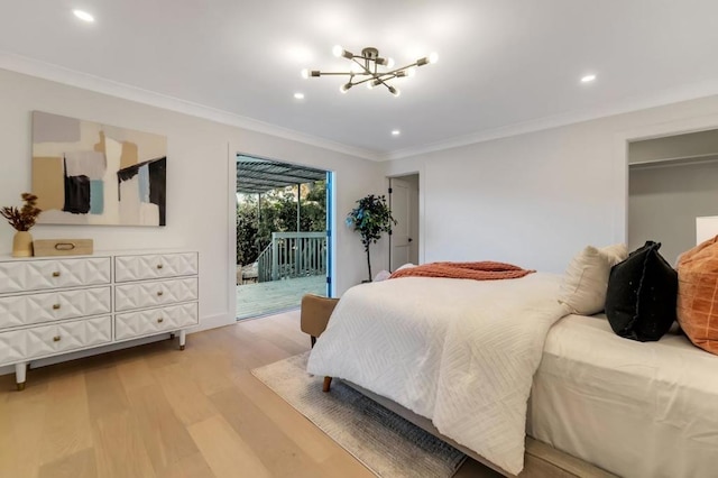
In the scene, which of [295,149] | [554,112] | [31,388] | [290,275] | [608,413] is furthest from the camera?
[290,275]

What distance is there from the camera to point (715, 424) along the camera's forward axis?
871 mm

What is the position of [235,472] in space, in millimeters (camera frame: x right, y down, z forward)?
(-593, 1119, 1419)

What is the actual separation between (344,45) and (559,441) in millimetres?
2586

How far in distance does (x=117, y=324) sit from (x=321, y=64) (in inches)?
107

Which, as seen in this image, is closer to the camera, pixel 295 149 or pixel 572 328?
pixel 572 328

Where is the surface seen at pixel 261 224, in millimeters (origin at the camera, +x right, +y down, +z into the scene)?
(-2288, -331, 6992)

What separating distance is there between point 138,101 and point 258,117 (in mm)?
1168

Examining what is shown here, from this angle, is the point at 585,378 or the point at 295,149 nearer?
the point at 585,378

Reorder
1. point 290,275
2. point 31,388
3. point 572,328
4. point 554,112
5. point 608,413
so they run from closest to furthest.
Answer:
point 608,413, point 572,328, point 31,388, point 554,112, point 290,275

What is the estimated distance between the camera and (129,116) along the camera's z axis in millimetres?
2848

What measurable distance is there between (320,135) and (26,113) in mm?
2875

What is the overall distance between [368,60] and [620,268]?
198 centimetres

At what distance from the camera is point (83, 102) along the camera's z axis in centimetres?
262

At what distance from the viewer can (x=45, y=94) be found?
8.07 ft

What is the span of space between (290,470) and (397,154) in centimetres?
467

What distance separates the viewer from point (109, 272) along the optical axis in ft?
7.88

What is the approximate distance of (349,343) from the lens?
185cm

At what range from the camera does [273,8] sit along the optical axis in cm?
179

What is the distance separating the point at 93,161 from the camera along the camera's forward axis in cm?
265

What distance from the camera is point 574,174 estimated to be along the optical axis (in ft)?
11.3

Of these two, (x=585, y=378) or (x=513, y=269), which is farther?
(x=513, y=269)

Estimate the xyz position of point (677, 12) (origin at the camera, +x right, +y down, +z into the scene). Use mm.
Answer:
(1965, -1396, 1832)
